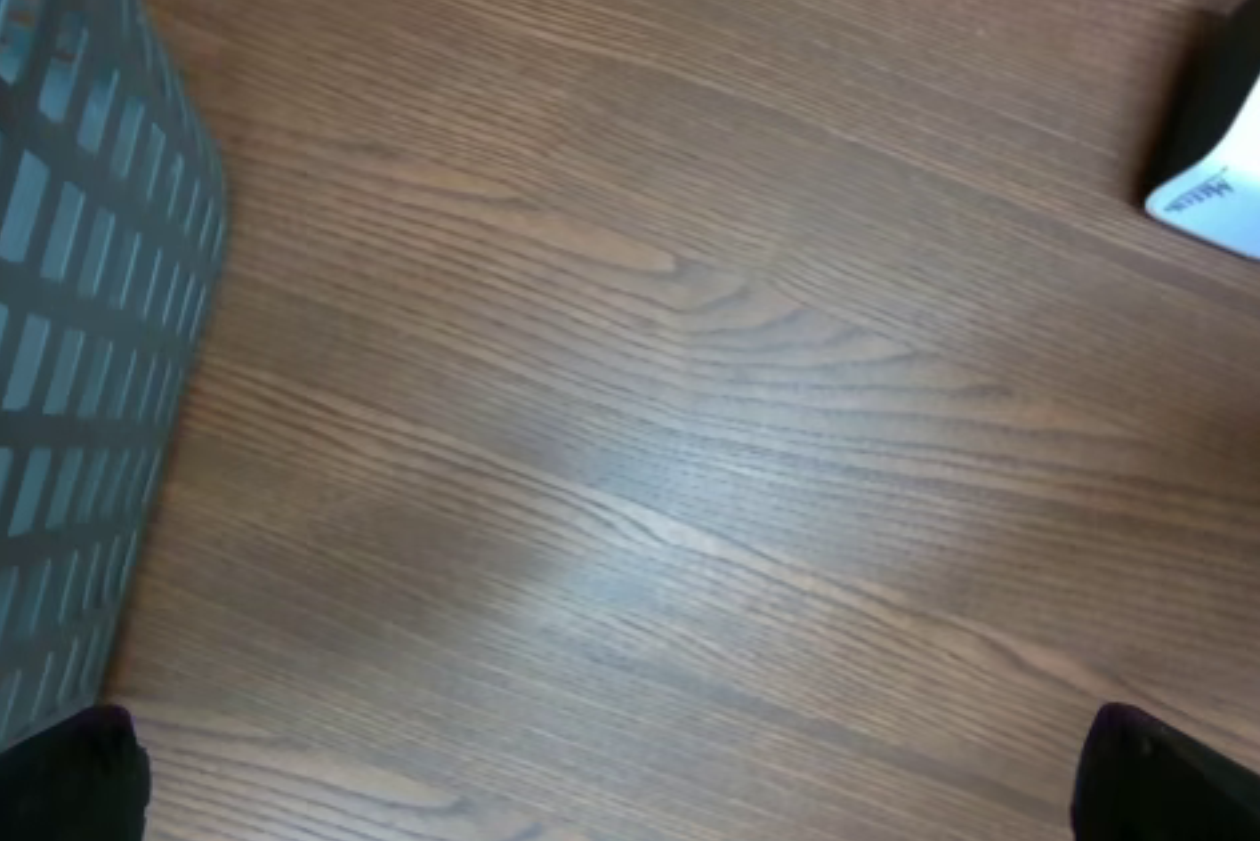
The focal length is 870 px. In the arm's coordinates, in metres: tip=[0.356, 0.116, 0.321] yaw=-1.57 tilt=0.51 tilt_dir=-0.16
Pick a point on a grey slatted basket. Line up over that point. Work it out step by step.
Grey slatted basket: at (9, 270)
Where the gripper would land: (502, 550)
Error right in the image ≈ -0.126 m
Error up in the image ≈ 0.081 m
Image right, in the arm's axes = (cos(yaw), sin(yaw)) = (cos(-1.57), sin(-1.57)) = (0.001, -1.000)
Image up, in the arm's axes = (-sin(yaw), cos(yaw)) = (1.000, 0.001)
Move = error right × image right + error up × image up = -0.126 × (0.001, -1.000) + 0.081 × (1.000, 0.001) = (0.081, 0.126) m
Goal = tip + move = (0.356, 0.116) + (0.081, 0.126) = (0.437, 0.242) m
Distance to move = √(0.081² + 0.126²) = 0.150 m
Already lined up (within 0.02 m)? 0.150 ≥ 0.02, so no
